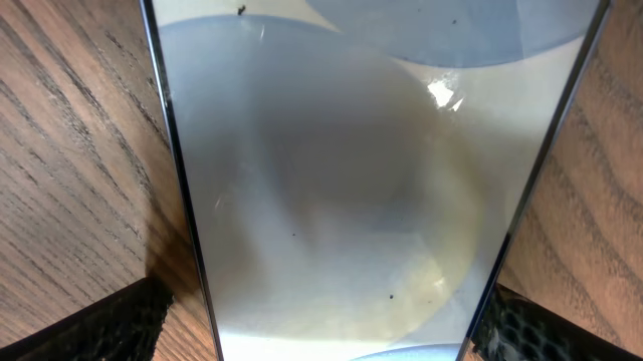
- For a student exercise: find the displacement, in the gripper frame, from the fingertips to the phone. In cm, please. No need to be exact.
= right 1, up 5 and back 0
